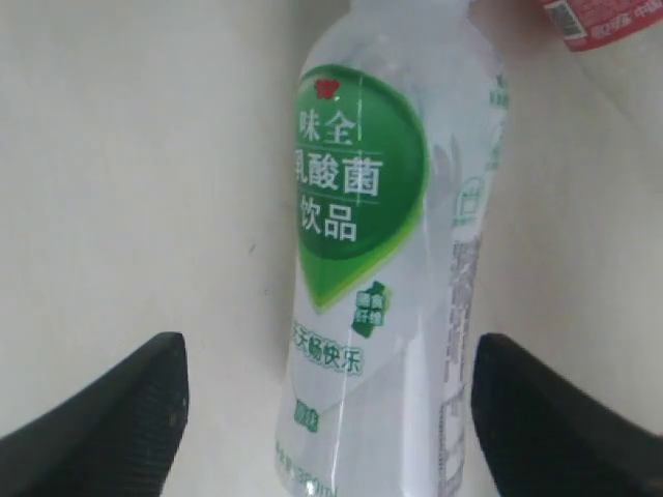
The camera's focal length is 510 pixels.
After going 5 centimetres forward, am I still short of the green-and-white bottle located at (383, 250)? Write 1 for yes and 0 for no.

0

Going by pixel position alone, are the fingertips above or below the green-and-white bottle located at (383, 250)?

below

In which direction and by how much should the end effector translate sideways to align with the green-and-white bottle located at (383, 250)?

1.5 centimetres right

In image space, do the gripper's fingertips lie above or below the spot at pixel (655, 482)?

above

